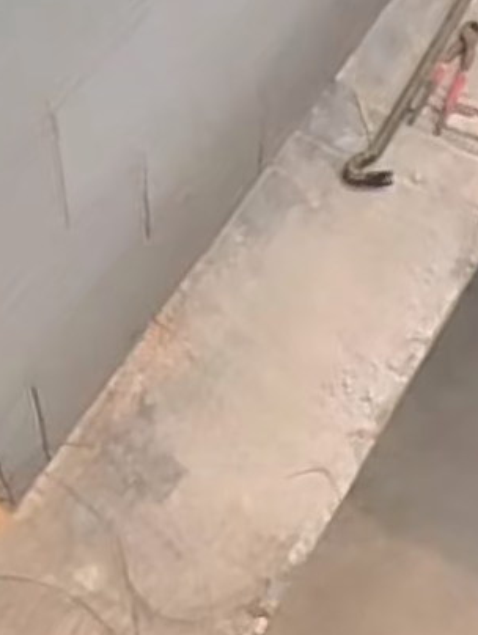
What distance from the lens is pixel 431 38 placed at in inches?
69.28

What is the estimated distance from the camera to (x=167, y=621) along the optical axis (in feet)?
4.01

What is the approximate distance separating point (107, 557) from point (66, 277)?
0.46m

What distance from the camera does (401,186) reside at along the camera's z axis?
160.2cm

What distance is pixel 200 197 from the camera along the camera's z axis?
6.186 ft

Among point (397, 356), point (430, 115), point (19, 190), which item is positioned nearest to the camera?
point (19, 190)

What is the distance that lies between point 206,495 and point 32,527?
20.3cm

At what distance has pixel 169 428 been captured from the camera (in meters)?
1.39

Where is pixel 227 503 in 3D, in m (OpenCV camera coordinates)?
(-0.014, 0.219, 1.335)

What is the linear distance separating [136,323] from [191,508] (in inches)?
20.32

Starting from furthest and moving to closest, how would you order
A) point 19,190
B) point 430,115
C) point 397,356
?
point 430,115, point 397,356, point 19,190

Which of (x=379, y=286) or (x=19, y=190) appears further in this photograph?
(x=379, y=286)

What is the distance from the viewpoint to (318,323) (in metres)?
1.49

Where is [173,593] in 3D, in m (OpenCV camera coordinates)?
(-0.073, 0.308, 1.266)

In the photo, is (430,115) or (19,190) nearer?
(19,190)

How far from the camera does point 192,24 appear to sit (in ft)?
5.45

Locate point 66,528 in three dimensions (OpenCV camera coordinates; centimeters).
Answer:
(-19.6, 24.1, 129.9)

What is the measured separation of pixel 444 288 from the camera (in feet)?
4.92

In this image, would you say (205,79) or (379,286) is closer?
(379,286)

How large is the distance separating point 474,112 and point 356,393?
510mm

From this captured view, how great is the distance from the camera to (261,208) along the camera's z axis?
1.59 m

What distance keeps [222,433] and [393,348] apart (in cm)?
25.5

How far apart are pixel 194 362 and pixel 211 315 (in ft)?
0.26
